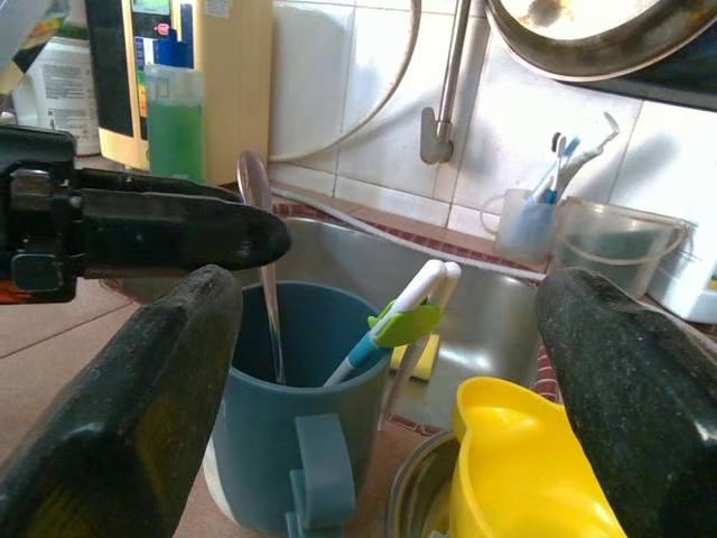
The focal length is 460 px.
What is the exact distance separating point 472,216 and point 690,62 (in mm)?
290

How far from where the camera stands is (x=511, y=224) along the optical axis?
1.835ft

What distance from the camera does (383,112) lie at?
0.650 m

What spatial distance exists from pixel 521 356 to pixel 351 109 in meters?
0.421

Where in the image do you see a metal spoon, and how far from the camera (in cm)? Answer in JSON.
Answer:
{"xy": [272, 312], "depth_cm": 22.7}

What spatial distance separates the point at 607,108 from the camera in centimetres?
52.8

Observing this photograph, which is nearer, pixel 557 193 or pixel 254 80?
pixel 557 193

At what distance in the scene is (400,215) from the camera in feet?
2.241

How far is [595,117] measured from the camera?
1.759 ft

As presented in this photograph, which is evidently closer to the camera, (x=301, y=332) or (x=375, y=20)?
(x=301, y=332)

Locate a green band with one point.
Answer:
(393, 324)

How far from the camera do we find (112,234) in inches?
5.33

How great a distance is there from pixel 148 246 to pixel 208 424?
81mm

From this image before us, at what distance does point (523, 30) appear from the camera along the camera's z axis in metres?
0.495

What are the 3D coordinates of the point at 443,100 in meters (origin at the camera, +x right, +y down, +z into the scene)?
(0.110, -0.210, 0.577)

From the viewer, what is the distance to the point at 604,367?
74 mm

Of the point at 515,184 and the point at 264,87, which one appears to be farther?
the point at 264,87

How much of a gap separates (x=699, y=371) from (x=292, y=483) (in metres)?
0.141

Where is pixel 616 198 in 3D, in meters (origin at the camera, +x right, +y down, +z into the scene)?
(0.319, -0.080, 0.552)
